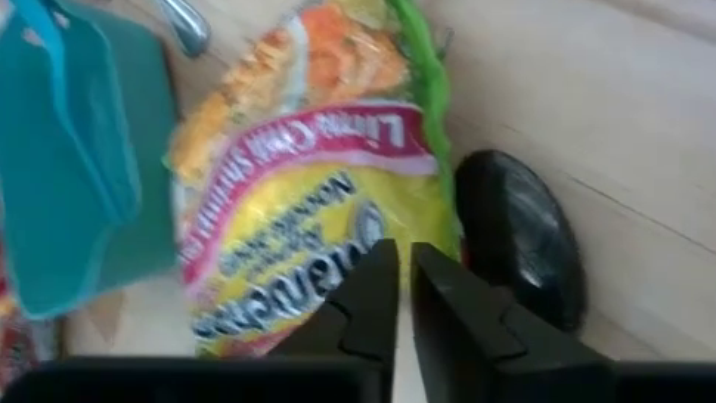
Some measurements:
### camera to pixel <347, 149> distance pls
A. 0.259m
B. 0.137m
B

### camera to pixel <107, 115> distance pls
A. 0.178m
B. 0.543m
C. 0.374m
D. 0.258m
D

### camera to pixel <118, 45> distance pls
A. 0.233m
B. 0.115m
A

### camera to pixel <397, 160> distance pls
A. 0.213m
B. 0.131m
B

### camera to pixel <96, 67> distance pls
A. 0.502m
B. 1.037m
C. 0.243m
C

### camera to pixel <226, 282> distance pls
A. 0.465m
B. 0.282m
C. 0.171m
C

